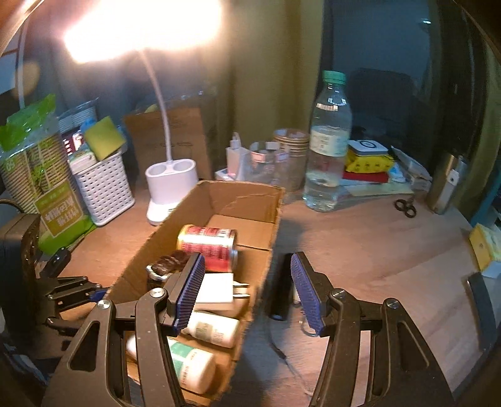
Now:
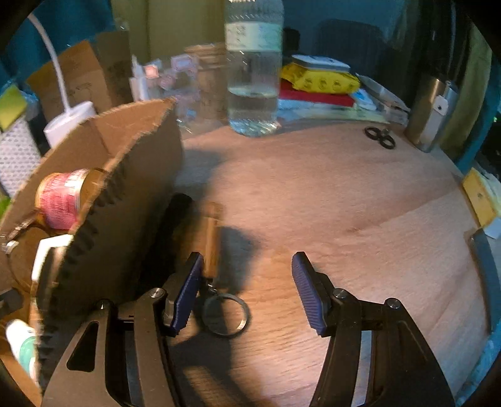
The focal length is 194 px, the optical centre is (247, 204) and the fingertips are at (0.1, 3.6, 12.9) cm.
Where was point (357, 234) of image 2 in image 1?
[382, 280]
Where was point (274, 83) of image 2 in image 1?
[339, 176]
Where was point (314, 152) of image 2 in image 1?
[359, 225]
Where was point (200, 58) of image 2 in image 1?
[289, 148]
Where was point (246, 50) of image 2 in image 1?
[327, 155]
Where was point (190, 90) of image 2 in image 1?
[277, 169]
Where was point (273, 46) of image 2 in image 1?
[343, 153]
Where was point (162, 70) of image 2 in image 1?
[258, 150]
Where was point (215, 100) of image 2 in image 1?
[292, 179]
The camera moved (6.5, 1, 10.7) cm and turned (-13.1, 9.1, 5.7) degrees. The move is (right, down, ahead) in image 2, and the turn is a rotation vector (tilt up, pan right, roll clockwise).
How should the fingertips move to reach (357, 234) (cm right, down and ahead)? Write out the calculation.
Match in image 1: (382, 280)
Lens distortion: too large to triangulate
Depth ≈ 14.2 cm
Right of the camera ≈ 9.2 cm
Down from the camera ≈ 2.5 cm
Offset = (right, down, depth) - fingertips = (9.2, 2.5, 14.2) - (0.1, 3.6, 12.9) = (9.1, -1.1, 1.3) cm
Is that point where the fingertips would close? no
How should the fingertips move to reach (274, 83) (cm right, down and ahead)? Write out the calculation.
Match in image 1: (339, 176)
Lens distortion: too large to triangulate
Depth ≈ 18.1 cm
Right of the camera ≈ 2.9 cm
Down from the camera ≈ -13.4 cm
Offset = (right, down, depth) - fingertips = (2.9, -13.4, 18.1) - (0.1, 3.6, 12.9) = (2.8, -17.0, 5.2) cm
Is that point where the fingertips would close? no
